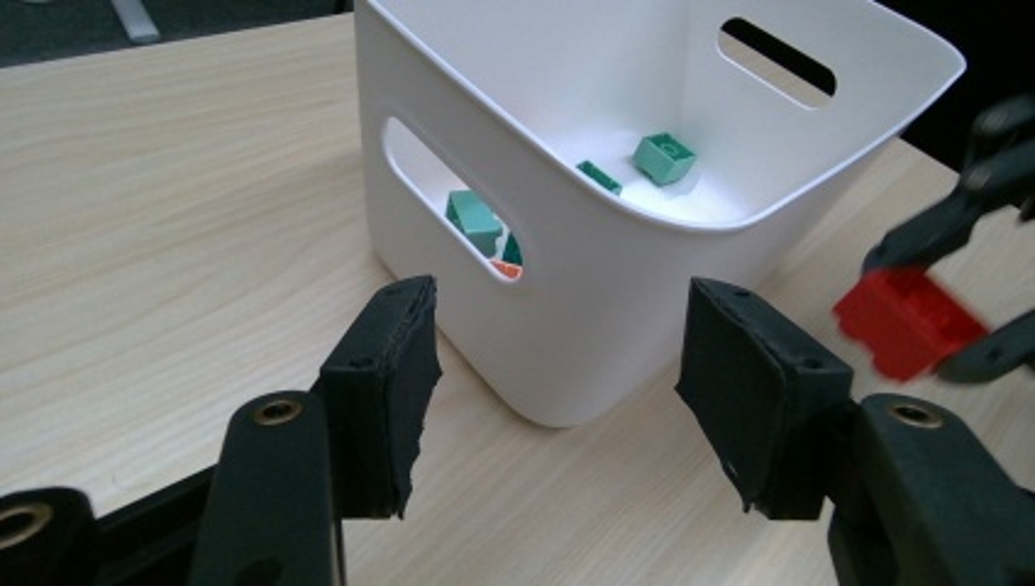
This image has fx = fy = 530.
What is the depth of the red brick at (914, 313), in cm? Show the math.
Actual size ≈ 3.1 cm
Edges: (871, 357), (940, 288)
Size in pixels = sqrt((940 - 871)^2 + (357 - 288)^2) = 98 px
Distance from the camera = focal length * actual size / size in pixels = 530 * 3.1 / 98 = 16.8 cm
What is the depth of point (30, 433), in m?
0.210
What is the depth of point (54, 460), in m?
0.206
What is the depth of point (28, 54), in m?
1.281
